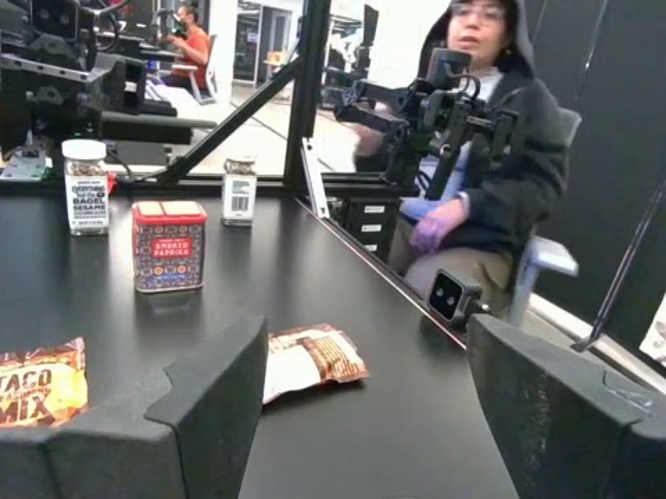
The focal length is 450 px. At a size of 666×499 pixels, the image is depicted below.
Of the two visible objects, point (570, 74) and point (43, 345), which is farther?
point (570, 74)

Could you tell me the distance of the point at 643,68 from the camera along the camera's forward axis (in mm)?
1509

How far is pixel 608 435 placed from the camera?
2.38 inches

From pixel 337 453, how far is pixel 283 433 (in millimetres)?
39

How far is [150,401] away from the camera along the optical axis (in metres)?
0.063

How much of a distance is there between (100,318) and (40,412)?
0.399 ft

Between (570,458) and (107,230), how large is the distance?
0.560 m

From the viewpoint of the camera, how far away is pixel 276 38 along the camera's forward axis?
146.19 inches

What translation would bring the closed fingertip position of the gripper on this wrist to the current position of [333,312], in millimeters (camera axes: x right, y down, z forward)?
(-9, 44, 346)

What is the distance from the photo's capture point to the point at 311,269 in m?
0.535

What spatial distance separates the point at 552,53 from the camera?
5.775 ft

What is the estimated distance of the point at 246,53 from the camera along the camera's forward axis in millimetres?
3750

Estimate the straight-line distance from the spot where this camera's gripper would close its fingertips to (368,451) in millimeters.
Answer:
224

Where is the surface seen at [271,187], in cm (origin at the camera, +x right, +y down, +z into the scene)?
(-10.8, -10.7, 78.2)

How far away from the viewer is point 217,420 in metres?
0.070

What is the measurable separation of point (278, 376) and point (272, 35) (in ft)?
12.712

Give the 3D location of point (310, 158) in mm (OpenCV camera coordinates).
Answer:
(-39, -154, 764)

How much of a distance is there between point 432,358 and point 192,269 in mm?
251

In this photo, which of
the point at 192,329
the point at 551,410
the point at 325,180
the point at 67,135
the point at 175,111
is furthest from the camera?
the point at 175,111

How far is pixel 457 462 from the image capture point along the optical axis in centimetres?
30.5

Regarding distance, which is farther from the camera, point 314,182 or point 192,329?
point 314,182

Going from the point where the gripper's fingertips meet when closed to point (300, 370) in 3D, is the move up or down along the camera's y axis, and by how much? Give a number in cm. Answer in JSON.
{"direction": "down", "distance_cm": 7.4}

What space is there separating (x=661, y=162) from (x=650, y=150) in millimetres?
56

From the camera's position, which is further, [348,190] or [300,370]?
[348,190]

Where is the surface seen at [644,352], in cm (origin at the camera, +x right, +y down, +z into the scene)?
(111.1, 36.9, 159.6)

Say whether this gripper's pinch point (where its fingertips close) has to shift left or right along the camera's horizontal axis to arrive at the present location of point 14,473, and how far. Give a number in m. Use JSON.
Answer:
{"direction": "left", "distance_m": 0.034}

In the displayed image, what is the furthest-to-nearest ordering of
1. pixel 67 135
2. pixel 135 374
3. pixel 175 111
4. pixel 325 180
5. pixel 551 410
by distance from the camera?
pixel 175 111
pixel 325 180
pixel 67 135
pixel 135 374
pixel 551 410
